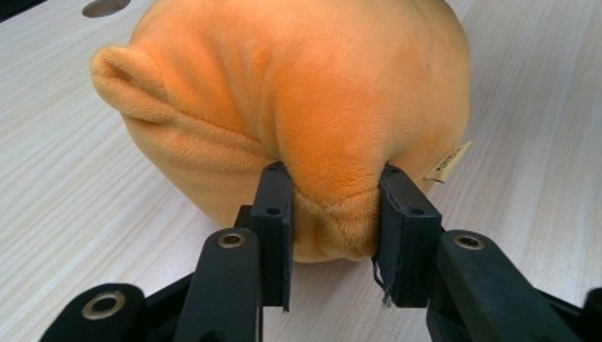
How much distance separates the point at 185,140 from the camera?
9.9cm

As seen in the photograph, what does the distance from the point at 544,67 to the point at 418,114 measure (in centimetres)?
18.7

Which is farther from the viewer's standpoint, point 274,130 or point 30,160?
point 30,160

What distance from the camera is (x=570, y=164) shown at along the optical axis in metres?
0.172

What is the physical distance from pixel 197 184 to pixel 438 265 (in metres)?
0.077

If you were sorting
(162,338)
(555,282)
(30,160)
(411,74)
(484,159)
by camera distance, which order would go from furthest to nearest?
(30,160), (484,159), (555,282), (411,74), (162,338)

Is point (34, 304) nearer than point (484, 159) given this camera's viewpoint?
Yes

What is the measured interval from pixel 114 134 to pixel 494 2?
313 mm

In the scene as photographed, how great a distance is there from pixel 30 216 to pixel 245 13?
172 millimetres

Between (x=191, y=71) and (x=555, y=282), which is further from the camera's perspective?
(x=555, y=282)

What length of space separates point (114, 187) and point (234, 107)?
0.127 meters

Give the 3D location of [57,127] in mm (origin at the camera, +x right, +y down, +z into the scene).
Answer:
(-168, -30, 229)

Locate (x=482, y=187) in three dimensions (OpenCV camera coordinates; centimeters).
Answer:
(9.2, 0.8, 16.8)

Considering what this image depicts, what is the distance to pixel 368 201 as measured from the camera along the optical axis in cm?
8.8

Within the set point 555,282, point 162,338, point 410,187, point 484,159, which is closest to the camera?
point 162,338

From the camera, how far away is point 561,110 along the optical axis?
0.195 m

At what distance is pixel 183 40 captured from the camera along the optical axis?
0.308 ft

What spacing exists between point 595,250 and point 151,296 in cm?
17.5

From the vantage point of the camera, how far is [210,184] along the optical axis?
110 millimetres

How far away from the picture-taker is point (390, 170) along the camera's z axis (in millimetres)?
94

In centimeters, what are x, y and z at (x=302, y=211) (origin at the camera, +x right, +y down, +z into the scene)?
(0.0, 1.1, 9.2)

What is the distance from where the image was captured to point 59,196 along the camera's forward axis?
0.190 metres

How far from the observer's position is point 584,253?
14.2 centimetres
